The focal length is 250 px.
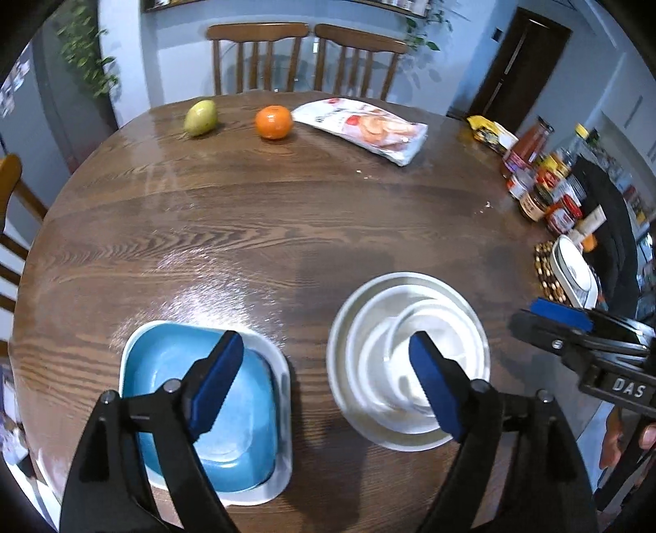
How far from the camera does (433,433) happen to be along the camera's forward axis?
13.9 centimetres

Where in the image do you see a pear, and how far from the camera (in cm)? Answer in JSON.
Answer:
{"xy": [200, 117], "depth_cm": 30.7}

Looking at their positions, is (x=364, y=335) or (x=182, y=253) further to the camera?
(x=182, y=253)

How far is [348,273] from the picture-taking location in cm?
26.0

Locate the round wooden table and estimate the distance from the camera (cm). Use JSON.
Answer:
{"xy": [287, 213], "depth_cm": 28.5}

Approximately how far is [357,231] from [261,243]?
4.33 inches

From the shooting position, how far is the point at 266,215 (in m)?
0.279

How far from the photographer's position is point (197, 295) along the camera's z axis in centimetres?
21.8

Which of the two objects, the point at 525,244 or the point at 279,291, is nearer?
the point at 279,291

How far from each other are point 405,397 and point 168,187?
355 millimetres

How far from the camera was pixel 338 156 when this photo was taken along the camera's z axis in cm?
35.9

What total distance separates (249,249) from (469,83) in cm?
362.9

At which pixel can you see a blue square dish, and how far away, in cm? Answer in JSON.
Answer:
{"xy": [164, 369], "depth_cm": 16.8}

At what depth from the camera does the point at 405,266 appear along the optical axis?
0.277 m

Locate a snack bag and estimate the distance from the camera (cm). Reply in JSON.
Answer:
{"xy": [369, 127], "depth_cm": 34.1}

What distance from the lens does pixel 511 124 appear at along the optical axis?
203.4 centimetres

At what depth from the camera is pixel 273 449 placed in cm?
14.0

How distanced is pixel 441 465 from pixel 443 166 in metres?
0.464

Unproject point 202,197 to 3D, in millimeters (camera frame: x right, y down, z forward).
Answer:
(-159, -89, 278)

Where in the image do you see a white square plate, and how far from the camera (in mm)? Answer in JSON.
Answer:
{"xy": [283, 369], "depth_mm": 176}

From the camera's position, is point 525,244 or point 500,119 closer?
point 525,244

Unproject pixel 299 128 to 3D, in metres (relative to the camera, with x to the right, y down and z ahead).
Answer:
(-0.053, -0.243, 0.386)
